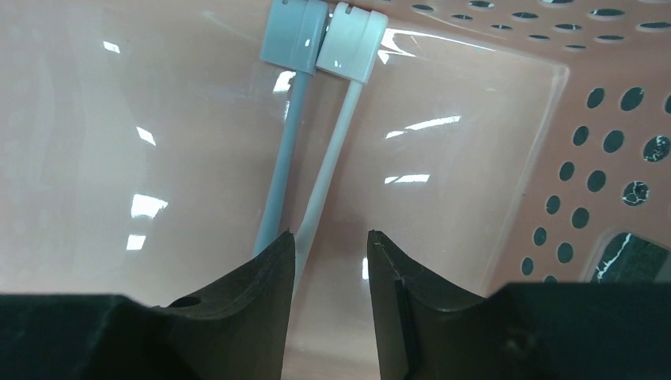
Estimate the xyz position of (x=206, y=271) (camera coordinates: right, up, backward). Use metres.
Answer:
(-0.065, -0.039, -0.171)

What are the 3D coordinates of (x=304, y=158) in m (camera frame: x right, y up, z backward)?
(-0.014, 0.016, -0.156)

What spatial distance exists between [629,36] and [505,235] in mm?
93

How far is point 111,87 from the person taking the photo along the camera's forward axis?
145mm

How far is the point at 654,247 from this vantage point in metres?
0.10

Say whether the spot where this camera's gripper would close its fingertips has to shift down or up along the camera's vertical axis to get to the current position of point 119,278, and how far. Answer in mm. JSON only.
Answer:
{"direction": "down", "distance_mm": 25}

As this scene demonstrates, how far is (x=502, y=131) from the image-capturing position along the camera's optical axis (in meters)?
0.15

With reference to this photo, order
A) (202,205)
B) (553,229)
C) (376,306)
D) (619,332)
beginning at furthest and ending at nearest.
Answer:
1. (202,205)
2. (553,229)
3. (376,306)
4. (619,332)

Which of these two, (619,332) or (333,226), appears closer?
(619,332)

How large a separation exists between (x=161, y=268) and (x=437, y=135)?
5.81 inches

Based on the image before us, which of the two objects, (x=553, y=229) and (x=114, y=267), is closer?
(x=553, y=229)

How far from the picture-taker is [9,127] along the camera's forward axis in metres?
0.15

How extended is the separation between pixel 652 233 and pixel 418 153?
0.08 m

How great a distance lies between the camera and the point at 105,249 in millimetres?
167

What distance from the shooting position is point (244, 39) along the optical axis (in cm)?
14.1

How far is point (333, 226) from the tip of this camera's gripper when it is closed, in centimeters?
1.8

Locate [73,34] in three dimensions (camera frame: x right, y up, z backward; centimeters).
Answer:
(-10.8, 6.5, -13.9)

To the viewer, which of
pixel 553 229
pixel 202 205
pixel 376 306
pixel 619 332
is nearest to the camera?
pixel 619 332

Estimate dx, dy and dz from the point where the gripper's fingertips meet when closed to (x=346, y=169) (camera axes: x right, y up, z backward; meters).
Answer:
(0.012, 0.028, -0.008)

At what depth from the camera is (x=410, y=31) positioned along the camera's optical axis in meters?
0.14

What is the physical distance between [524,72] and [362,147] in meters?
0.08

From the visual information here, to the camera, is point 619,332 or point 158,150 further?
point 158,150

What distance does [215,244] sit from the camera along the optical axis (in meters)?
0.17

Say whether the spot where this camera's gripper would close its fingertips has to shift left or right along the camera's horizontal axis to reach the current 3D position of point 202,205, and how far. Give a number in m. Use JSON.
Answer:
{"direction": "left", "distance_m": 0.055}

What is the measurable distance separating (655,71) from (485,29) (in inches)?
2.14

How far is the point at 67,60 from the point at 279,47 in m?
0.09

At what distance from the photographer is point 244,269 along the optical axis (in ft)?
0.32
